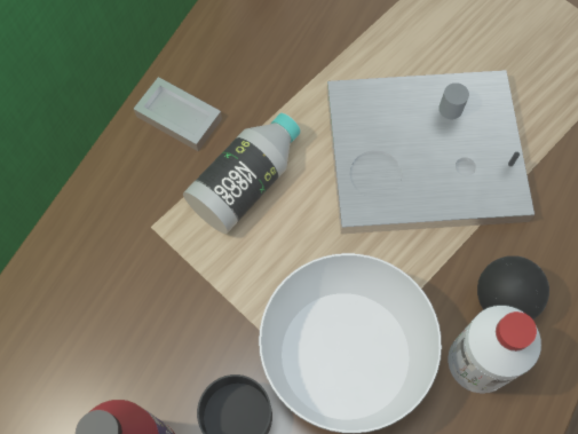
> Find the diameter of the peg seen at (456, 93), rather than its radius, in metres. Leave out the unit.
0.026
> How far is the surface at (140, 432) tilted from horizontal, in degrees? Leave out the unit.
64
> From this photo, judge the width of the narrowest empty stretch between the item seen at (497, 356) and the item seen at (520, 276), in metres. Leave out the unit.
0.004
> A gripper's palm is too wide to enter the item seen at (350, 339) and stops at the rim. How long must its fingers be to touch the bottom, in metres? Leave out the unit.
0.067
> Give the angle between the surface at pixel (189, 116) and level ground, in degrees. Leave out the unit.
0
